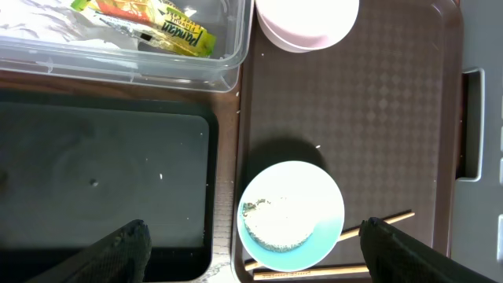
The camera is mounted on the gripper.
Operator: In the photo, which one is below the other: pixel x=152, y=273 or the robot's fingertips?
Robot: In the photo, pixel x=152, y=273 is below the robot's fingertips.
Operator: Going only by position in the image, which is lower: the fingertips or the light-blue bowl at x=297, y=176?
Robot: In the image, the fingertips appear lower than the light-blue bowl at x=297, y=176.
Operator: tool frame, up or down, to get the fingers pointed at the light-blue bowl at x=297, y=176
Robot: Go down.
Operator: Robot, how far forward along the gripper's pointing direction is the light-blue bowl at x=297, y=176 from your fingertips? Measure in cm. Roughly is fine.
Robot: About 19 cm.
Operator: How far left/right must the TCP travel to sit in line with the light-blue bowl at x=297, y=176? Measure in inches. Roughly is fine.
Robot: It comes to 2 in to the right.
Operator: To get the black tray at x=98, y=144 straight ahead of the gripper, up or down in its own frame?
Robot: You'd move down.
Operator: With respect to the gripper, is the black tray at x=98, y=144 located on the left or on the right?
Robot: Confirmed: left.
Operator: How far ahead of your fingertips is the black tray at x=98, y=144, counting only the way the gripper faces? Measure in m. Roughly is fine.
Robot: About 0.18 m along the axis.
